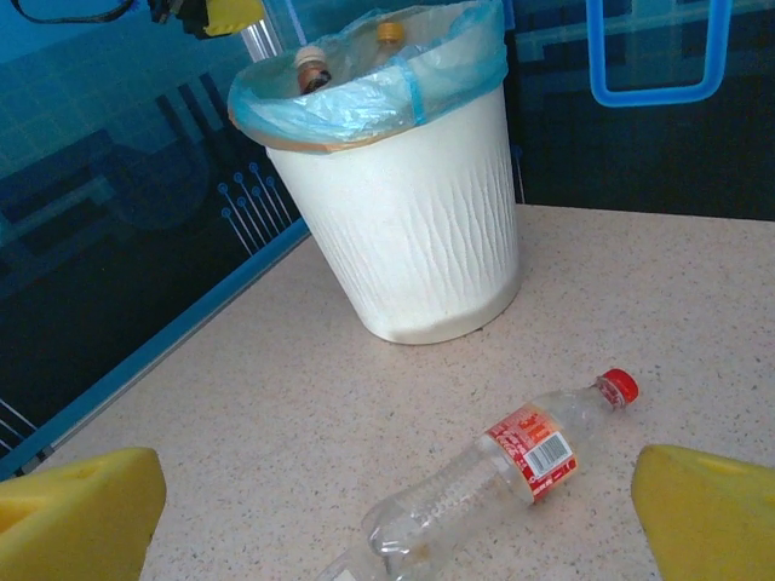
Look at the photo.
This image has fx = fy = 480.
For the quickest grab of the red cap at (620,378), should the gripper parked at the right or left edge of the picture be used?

right

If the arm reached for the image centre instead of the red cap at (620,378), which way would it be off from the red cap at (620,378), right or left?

left

